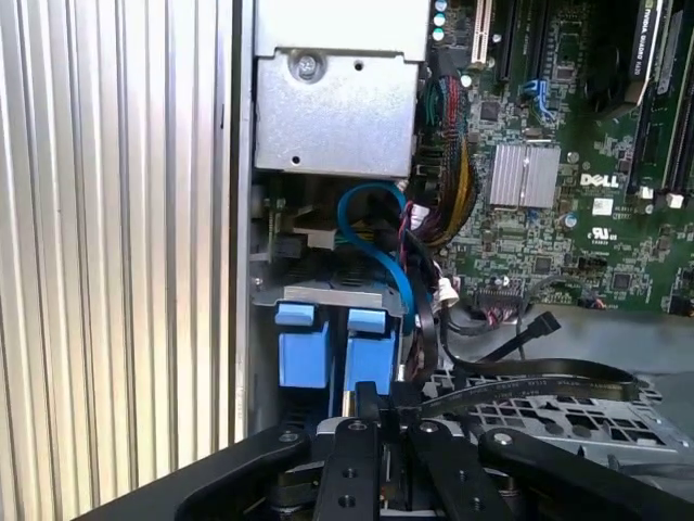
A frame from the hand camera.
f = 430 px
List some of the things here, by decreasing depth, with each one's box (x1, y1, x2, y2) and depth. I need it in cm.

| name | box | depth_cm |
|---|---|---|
| corrugated metal panel | [0, 0, 232, 520] | 34.7 |
| green motherboard | [438, 0, 694, 315] | 30.4 |
| black cable connector | [478, 312, 561, 363] | 29.2 |
| black cable connector | [432, 48, 460, 79] | 23.1 |
| black graphics card | [584, 0, 664, 119] | 22.8 |
| multicolored wire bundle | [416, 76, 479, 249] | 22.8 |
| black ribbon cable | [409, 272, 438, 384] | 22.6 |
| black ribbon cable | [421, 377, 639, 418] | 17.6 |
| silver metal power supply | [255, 0, 429, 178] | 16.5 |

